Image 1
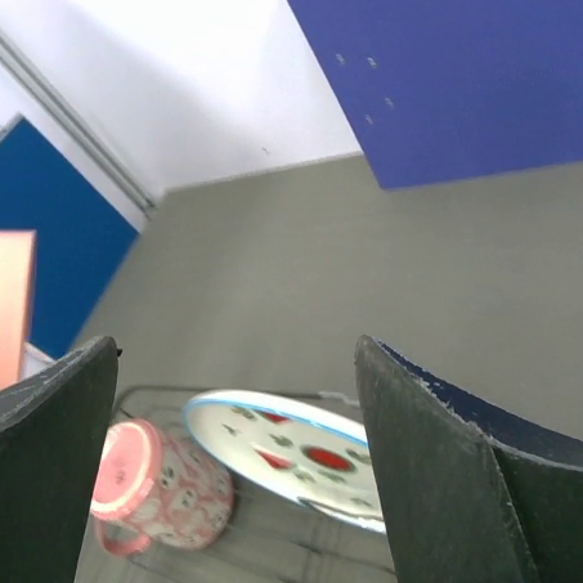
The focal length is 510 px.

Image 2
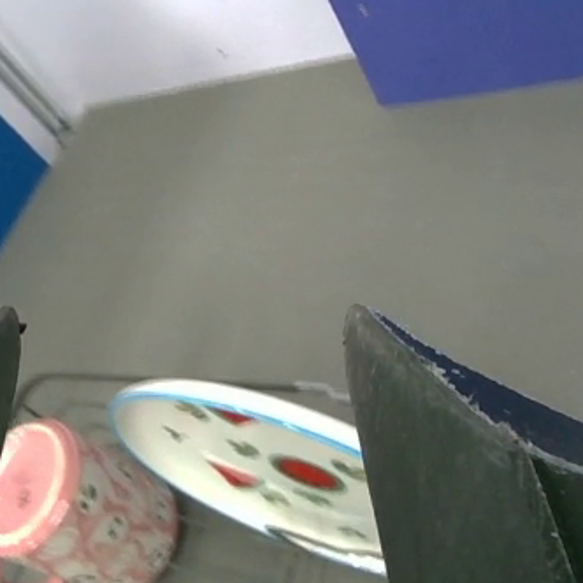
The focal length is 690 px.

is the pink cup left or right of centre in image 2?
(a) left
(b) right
a
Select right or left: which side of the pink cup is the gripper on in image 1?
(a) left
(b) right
b
